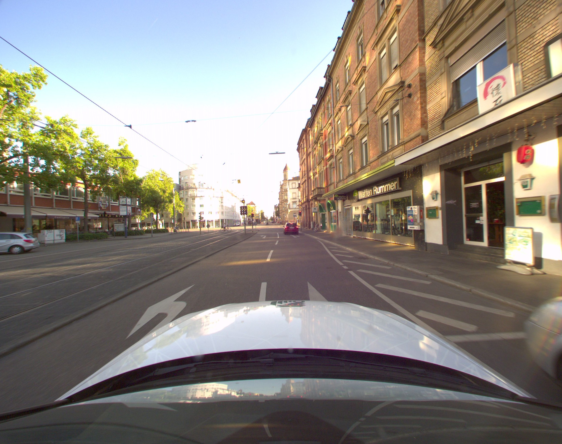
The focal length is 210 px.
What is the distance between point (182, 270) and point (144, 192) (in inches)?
1615

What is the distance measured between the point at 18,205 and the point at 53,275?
26.8m

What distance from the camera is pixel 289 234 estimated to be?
26.2 metres

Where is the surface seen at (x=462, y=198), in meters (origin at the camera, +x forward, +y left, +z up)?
(7.91, -6.70, 0.83)

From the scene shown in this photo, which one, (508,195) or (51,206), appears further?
(51,206)

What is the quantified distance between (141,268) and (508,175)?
38.0ft

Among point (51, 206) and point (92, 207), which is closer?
point (51, 206)

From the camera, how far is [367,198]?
545 inches

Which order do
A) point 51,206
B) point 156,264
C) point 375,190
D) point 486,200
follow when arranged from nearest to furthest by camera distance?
point 156,264, point 486,200, point 375,190, point 51,206

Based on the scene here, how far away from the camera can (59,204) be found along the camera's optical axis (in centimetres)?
2692

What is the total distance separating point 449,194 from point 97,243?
101 feet

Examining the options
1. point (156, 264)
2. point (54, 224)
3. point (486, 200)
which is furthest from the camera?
point (54, 224)

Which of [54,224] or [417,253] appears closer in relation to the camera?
[417,253]

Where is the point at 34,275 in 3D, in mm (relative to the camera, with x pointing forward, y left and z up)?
(6833, 8151, -1745)

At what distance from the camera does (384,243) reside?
39.6 feet

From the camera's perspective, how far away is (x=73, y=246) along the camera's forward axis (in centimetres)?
2027

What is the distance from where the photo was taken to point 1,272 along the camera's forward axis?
763 centimetres

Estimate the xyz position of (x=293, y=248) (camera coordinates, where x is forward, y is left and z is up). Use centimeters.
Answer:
(1185, -47, -156)

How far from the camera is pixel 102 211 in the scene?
110ft

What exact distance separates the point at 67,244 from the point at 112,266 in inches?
859

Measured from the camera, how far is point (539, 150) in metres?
5.16

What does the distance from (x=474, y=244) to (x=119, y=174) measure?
4253cm

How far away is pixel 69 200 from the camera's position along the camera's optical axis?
28290 mm
